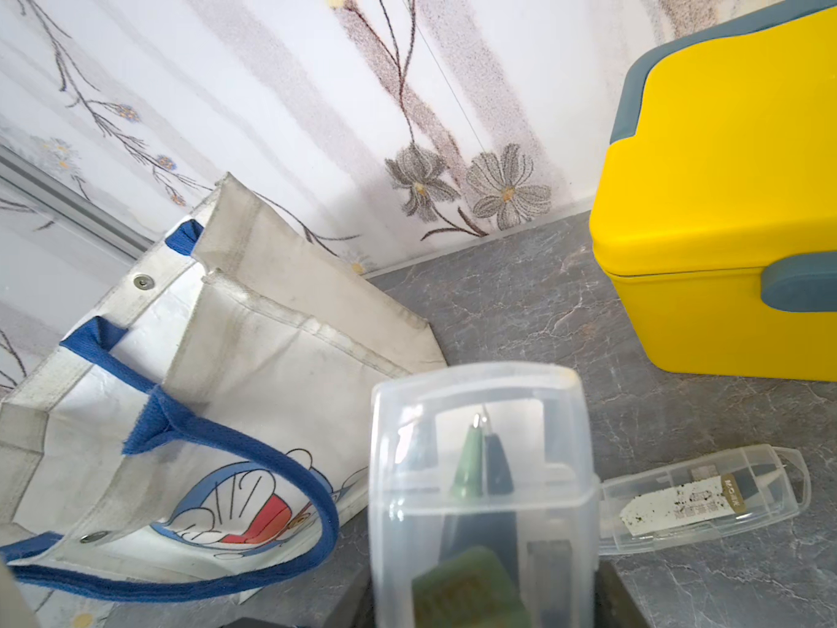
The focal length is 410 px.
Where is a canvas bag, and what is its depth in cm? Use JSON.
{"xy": [174, 464], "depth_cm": 24.2}
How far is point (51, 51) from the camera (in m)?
0.45
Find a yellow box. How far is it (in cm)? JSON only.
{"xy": [833, 167], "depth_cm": 16.9}
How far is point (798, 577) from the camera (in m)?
0.23
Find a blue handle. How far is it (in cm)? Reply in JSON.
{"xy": [166, 423], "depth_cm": 22.7}
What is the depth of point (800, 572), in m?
0.23
